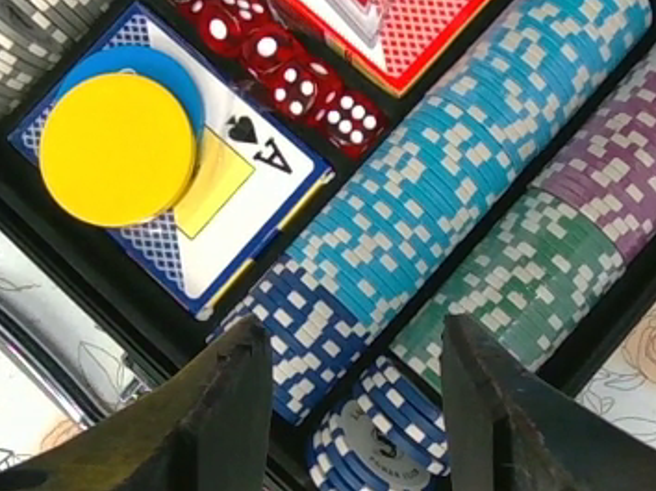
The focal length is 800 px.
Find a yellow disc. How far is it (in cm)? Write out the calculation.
Pixel: (119, 151)
Edges: (47, 185), (187, 115)
Size in the image = √((187 − 47)² + (185 − 115)²) = 157 px
True size ≈ 4.9 cm
Depth = focal length × true size ÷ size in the image = 800 × 4.9 ÷ 157 = 25.0 cm
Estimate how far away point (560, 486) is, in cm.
7.0
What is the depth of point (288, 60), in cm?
27.1
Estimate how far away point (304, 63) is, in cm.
27.0
